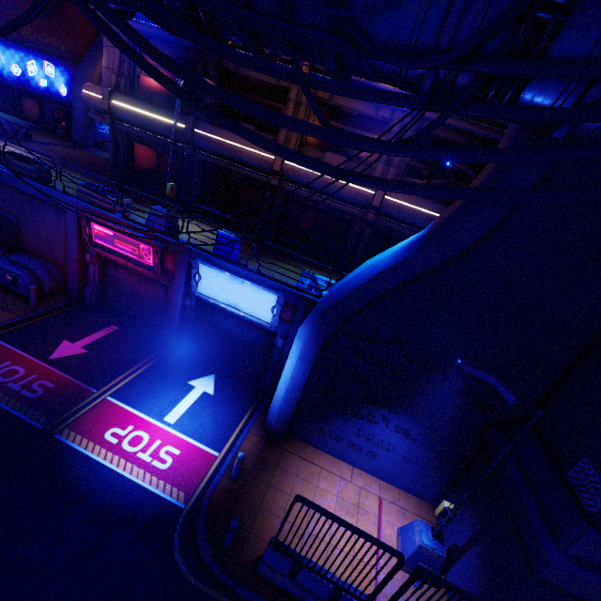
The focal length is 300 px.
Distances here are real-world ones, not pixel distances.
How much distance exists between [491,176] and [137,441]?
11975 millimetres

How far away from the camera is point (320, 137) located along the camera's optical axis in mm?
4391

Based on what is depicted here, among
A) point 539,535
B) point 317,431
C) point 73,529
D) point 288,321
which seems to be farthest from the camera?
point 288,321

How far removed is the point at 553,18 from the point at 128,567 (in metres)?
12.0

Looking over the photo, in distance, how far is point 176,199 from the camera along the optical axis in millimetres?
17859

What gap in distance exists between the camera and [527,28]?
3.66 meters

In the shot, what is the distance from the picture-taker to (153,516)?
769 cm

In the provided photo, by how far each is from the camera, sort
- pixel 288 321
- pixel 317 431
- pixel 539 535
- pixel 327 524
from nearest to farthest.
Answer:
pixel 539 535, pixel 327 524, pixel 317 431, pixel 288 321

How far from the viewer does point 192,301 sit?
12711mm

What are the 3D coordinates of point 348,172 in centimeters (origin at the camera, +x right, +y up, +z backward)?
(72, 191, -447)

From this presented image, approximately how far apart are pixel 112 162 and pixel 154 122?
4.50 m

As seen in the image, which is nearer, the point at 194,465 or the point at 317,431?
the point at 194,465

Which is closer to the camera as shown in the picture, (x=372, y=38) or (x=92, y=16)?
(x=372, y=38)

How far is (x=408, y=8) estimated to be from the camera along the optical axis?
157 inches

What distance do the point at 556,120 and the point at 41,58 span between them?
119 feet

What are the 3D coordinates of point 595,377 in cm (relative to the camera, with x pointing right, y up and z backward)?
(670, -176, -682)

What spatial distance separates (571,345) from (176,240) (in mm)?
12752

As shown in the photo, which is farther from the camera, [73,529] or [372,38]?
[73,529]

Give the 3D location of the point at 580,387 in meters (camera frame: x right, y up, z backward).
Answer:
(6.62, -2.05, -7.10)

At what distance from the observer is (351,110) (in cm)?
1399

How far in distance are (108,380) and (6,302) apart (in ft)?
20.4

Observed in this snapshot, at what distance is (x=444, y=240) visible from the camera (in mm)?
7176

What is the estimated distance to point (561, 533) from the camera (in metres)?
5.78
